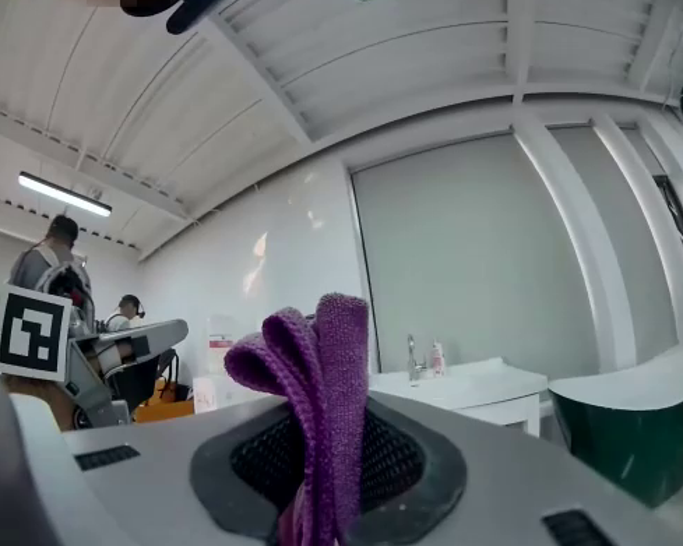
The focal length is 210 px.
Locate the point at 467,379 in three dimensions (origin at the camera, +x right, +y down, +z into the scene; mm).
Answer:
(633, 521, 899)

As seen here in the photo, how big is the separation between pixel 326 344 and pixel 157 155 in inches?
108.73

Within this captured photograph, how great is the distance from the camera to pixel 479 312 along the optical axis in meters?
1.237

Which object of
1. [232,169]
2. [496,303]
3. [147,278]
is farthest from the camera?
[147,278]

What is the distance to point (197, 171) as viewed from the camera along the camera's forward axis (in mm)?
1974

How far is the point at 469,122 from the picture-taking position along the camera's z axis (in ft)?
4.776

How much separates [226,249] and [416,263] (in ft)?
6.384

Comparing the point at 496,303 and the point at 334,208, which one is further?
the point at 334,208

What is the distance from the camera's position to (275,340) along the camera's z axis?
7.8 cm

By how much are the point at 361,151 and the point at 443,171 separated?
73.4 cm

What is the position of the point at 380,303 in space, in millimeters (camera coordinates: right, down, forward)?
(285, 222, 1510)

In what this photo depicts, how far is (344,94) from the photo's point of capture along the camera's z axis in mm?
1470

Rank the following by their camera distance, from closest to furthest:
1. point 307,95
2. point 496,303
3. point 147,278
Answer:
point 496,303 < point 307,95 < point 147,278

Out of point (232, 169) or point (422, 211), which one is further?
point (232, 169)

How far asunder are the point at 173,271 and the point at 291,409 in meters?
3.565

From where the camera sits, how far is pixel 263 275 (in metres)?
1.833

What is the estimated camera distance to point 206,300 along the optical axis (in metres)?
2.132

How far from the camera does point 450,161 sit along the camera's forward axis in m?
1.579

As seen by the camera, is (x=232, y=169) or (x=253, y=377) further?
(x=232, y=169)

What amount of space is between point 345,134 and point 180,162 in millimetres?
1764

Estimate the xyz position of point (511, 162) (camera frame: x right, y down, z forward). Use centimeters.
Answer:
(139.0, -91.1, 136.9)

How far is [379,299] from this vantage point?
59.90 inches

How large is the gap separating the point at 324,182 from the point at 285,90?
846 millimetres
